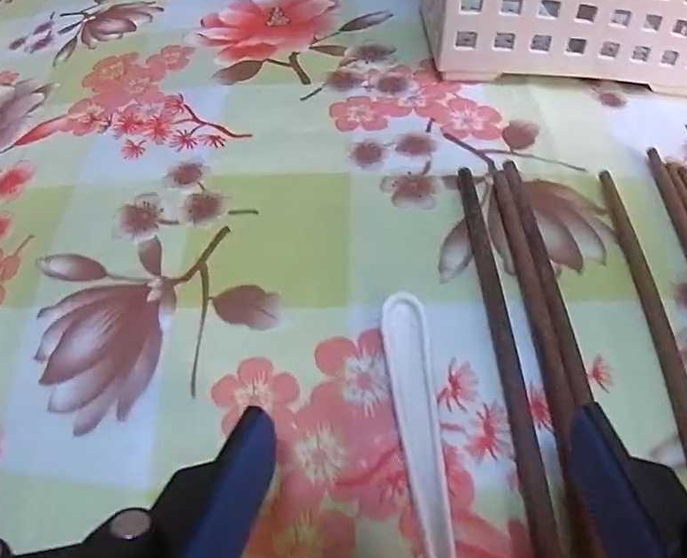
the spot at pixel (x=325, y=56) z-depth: 0.245 m
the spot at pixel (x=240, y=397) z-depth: 0.152 m
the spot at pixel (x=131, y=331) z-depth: 0.165 m
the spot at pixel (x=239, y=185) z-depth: 0.198 m
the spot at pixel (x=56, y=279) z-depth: 0.177 m
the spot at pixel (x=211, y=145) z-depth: 0.212 m
